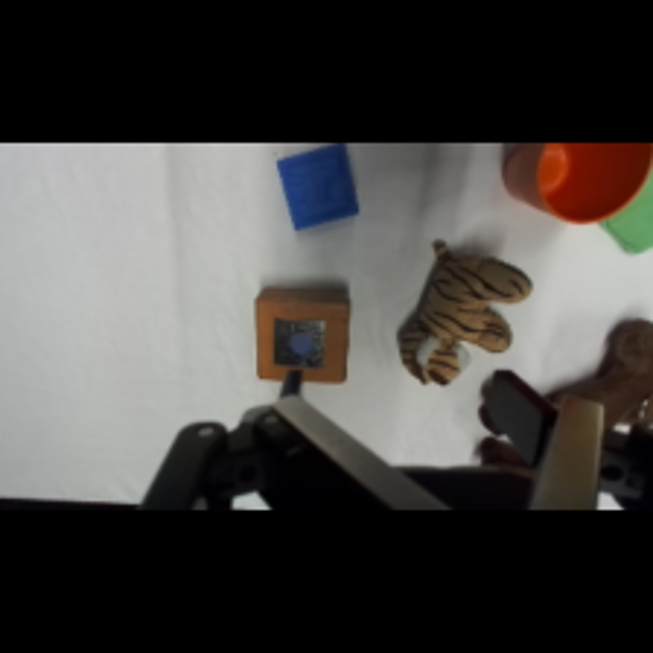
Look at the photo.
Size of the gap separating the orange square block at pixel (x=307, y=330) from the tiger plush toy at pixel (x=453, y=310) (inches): 2.0
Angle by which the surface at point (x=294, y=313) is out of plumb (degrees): 89
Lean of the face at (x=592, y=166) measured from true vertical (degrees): 15
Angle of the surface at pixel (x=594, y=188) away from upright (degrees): 12
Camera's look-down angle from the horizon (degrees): 70
